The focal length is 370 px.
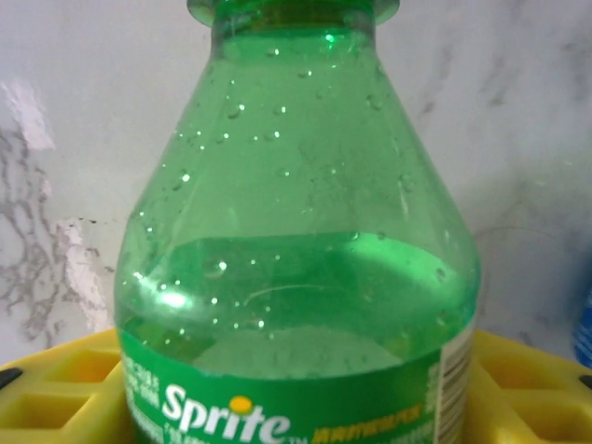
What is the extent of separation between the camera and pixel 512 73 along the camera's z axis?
111 mm

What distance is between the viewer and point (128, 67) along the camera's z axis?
0.306 feet

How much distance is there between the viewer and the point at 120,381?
6.2 centimetres

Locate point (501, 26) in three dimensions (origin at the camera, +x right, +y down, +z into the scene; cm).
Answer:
(6.0, -5.7, 10.6)

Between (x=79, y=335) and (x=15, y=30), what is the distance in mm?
86

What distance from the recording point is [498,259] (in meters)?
0.132

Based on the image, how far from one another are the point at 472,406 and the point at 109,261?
3.90 inches

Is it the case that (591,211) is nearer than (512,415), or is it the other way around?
(512,415)

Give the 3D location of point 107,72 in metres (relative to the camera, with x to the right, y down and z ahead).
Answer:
(-0.048, -0.038, 0.093)

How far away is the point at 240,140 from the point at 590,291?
141mm

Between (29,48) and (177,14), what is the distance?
0.037 meters

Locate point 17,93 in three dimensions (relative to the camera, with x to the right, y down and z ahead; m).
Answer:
(-0.070, -0.032, 0.091)

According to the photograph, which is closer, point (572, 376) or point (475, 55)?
point (572, 376)

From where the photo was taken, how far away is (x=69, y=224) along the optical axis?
102mm

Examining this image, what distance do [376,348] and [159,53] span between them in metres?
0.088

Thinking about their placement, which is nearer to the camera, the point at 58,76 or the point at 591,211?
the point at 58,76

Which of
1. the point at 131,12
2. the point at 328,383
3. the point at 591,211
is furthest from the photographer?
the point at 591,211

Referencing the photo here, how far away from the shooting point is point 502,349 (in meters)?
0.073

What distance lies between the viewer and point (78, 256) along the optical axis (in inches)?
4.16

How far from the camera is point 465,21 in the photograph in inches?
4.10

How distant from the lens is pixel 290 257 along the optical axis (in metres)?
0.052

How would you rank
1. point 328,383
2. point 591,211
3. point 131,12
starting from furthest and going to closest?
point 591,211, point 131,12, point 328,383

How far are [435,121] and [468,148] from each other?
15mm
